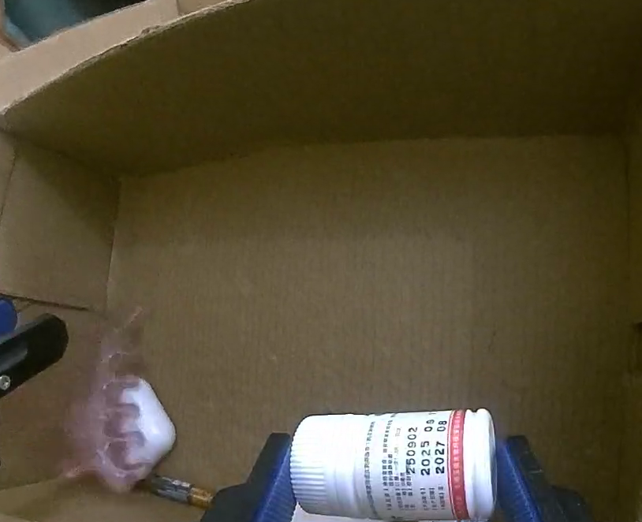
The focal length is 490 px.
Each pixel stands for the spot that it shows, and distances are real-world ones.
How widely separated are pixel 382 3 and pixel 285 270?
127mm

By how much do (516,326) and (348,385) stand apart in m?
0.07

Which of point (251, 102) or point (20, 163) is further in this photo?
point (20, 163)

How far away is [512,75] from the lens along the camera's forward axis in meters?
0.15

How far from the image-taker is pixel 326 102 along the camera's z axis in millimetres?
185

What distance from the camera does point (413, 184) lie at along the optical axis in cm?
20.2

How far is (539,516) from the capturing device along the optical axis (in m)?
0.07

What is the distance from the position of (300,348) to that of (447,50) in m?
0.13

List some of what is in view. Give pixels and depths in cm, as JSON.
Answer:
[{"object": "white case", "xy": [147, 424], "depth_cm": 21.6}, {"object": "white pill bottle", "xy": [397, 464], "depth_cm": 9.8}]

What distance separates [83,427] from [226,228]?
0.415 feet

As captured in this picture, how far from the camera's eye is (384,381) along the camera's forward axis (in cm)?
18.9

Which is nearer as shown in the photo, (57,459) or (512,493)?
(512,493)

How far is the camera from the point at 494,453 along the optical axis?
10.1 centimetres

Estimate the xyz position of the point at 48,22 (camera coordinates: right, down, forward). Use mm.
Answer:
(-318, -277, 442)

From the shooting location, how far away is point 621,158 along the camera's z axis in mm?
166

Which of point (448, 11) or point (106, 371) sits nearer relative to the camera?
point (448, 11)

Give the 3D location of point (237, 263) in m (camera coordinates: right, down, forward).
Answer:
(-0.040, 0.001, 0.231)

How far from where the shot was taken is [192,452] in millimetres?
220
